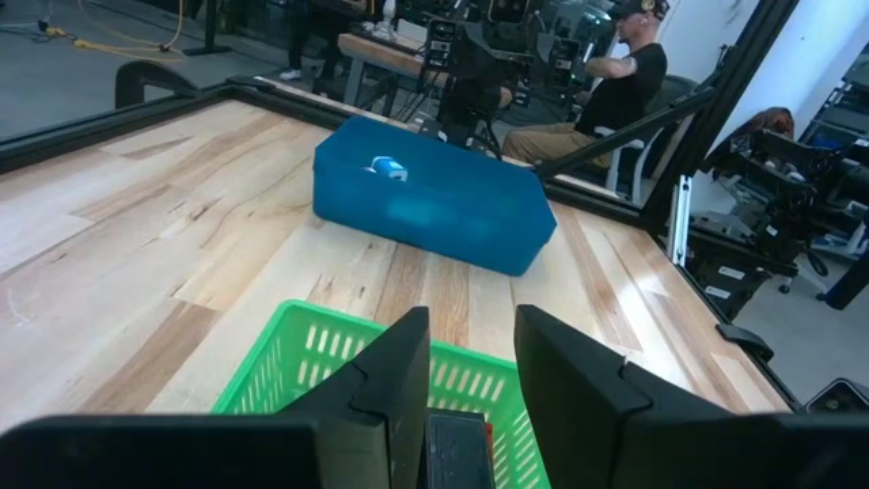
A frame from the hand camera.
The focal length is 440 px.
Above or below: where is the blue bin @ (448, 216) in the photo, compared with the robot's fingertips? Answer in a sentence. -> In the photo, the blue bin @ (448, 216) is above the robot's fingertips.
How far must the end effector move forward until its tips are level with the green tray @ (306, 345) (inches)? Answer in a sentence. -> To be level with the green tray @ (306, 345), the gripper must still advance 4.9 in.
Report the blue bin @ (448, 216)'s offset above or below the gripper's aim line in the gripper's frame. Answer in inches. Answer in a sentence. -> The up/down offset of the blue bin @ (448, 216) from the tool axis, in the tool frame, is 2.7 in down.
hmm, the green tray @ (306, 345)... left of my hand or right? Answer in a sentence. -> To bring the tool in line with the green tray @ (306, 345), nudge it left.
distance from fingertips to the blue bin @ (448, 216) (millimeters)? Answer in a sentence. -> Measured from the fingertips, the blue bin @ (448, 216) is 345 mm away.
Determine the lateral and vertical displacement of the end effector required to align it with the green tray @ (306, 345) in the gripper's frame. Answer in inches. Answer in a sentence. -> The in-plane displacement from the gripper axis to the green tray @ (306, 345) amounts to 3.4 in left and 3.4 in down.
